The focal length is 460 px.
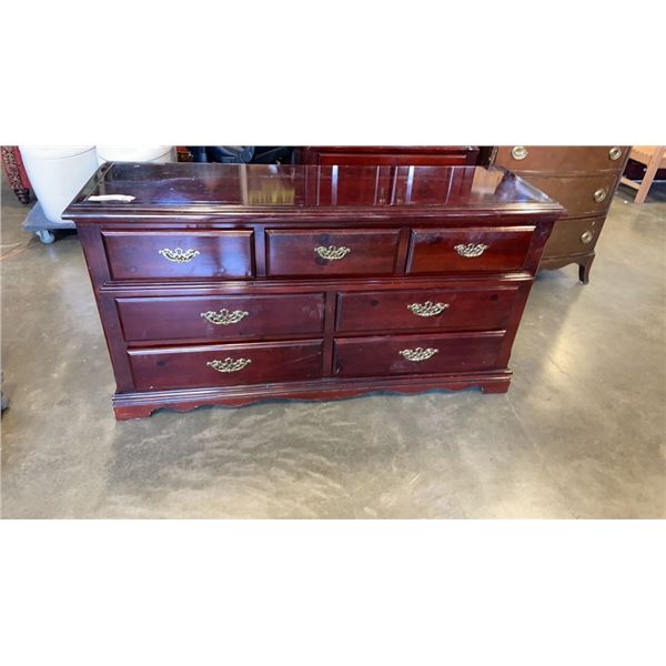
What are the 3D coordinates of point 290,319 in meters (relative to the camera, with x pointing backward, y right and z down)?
(-1.61, -0.15, -0.05)

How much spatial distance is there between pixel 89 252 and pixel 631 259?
3.35 metres

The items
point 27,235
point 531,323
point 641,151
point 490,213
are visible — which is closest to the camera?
point 490,213

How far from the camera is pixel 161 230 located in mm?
1361

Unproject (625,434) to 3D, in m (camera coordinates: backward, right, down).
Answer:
(-1.80, 1.15, 0.40)

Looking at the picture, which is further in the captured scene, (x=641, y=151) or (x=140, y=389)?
(x=641, y=151)

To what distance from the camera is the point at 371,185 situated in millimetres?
1589

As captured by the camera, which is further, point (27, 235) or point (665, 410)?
point (27, 235)

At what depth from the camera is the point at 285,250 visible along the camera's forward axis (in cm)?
146

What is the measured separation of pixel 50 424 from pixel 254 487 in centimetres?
82

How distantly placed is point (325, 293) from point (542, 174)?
4.69ft

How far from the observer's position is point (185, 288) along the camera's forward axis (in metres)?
1.47

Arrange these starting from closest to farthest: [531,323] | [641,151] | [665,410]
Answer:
1. [665,410]
2. [531,323]
3. [641,151]

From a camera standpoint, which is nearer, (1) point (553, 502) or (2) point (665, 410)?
(1) point (553, 502)

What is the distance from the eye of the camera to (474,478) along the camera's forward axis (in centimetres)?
159

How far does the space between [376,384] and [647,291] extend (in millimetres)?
2039

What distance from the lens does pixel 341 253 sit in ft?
4.91

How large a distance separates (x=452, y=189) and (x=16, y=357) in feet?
6.31

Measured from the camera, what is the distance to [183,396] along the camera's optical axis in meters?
1.72

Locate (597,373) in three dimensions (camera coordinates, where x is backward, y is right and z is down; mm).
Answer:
(-2117, 1218, 186)

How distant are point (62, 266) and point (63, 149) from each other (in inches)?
25.9

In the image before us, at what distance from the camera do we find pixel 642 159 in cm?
416

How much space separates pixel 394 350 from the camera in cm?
177
